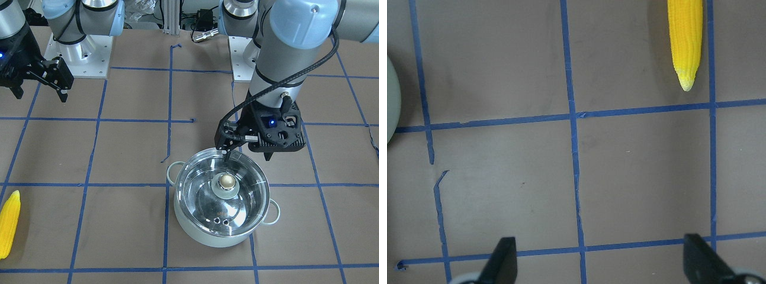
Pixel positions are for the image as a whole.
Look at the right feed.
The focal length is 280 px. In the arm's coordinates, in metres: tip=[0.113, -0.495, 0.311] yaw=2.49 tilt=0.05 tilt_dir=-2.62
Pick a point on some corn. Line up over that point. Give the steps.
Corn: pixel (685, 41)
Spot straight below the gripper: (583, 165)
Error right in the picture ≈ 0.155 m
Error up in the picture ≈ 0.191 m
Picture right, in the arm's axes = (cos(yaw), sin(yaw)) = (cos(2.49), sin(2.49)) = (-0.795, 0.606)
Picture up, in the arm's axes = (-sin(yaw), cos(yaw)) = (-0.606, -0.795)
Move = error right · picture right + error up · picture up = 0.155 · (-0.795, 0.606) + 0.191 · (-0.606, -0.795) = (-0.239, -0.058) m
Goal = tip + move = (0.113, -0.495) + (-0.239, -0.058) = (-0.126, -0.553) m
Distance to move = √((-0.239)² + (-0.058)²) = 0.246 m
Lined up before moving (within 0.02 m)? 0.246 ≥ 0.02, so no
